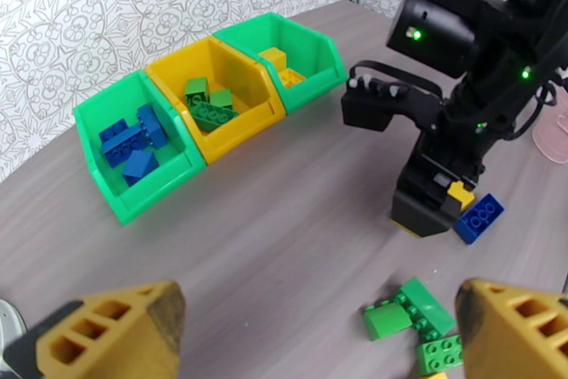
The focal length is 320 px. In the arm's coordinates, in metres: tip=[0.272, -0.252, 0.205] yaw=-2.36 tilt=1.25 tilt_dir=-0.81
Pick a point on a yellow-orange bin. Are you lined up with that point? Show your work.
Yellow-orange bin: pixel (212, 95)
Going straight down, the gripper lands at: (303, 360)
Error right in the picture ≈ -0.137 m
Error up in the picture ≈ 0.333 m
Picture right, in the arm's axes = (cos(yaw), sin(yaw)) = (cos(-2.36), sin(-2.36)) = (-0.710, -0.704)
Picture up, in the arm's axes = (-sin(yaw), cos(yaw)) = (0.704, -0.710)
Move = error right × picture right + error up × picture up = -0.137 × (-0.710, -0.704) + 0.333 × (0.704, -0.710) = (0.332, -0.140) m
Target = tip + move = (0.272, -0.252) + (0.332, -0.140) = (0.604, -0.392) m
Distance to move = √(0.332² + (-0.140)²) = 0.360 m
Lined up (within 0.02 m)? 0.360 ≥ 0.02, so no
